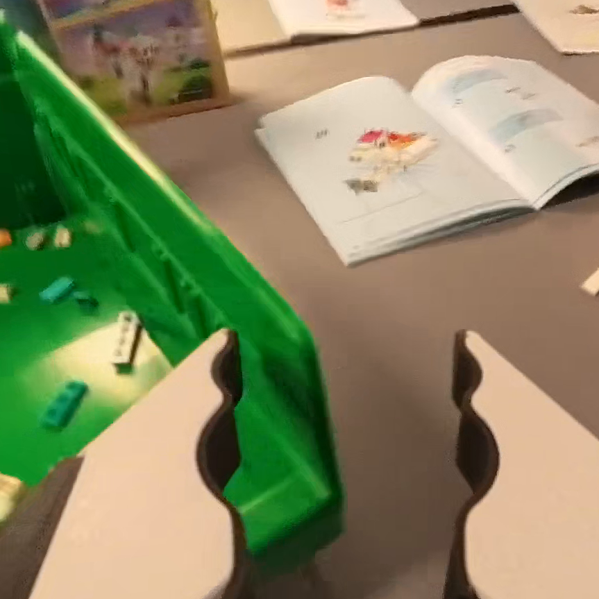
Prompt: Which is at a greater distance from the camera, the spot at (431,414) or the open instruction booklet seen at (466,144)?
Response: The open instruction booklet seen at (466,144).

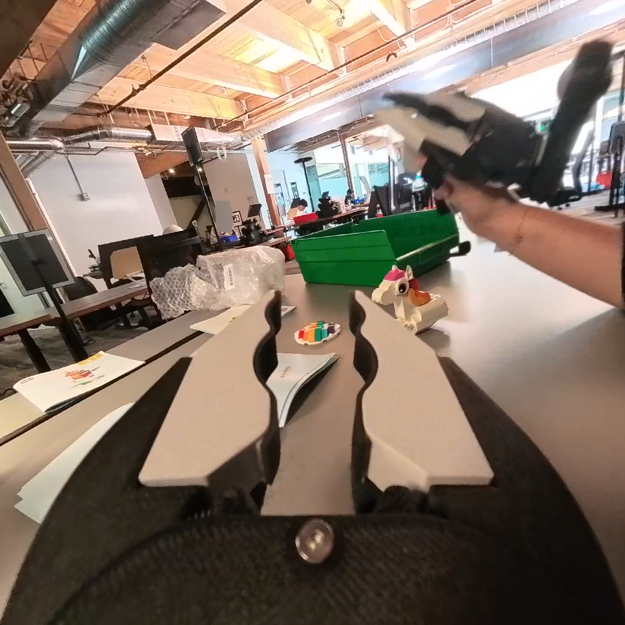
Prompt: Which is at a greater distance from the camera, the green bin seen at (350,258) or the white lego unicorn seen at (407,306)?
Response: The green bin.

